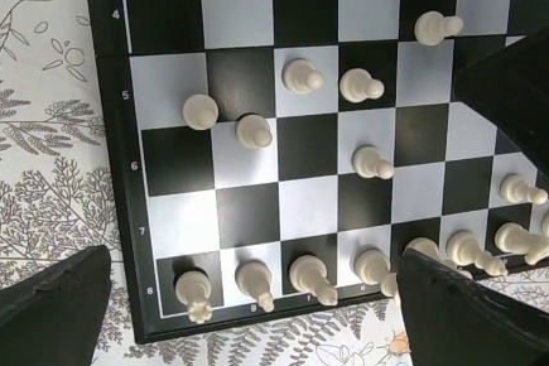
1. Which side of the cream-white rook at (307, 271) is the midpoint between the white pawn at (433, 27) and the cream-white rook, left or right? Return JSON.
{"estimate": "right"}
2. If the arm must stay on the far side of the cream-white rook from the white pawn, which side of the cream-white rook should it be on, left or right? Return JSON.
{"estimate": "left"}
